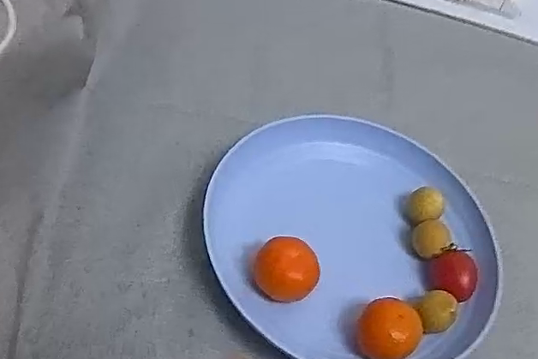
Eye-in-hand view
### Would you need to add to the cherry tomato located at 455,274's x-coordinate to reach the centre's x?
no

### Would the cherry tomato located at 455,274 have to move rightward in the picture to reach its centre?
no

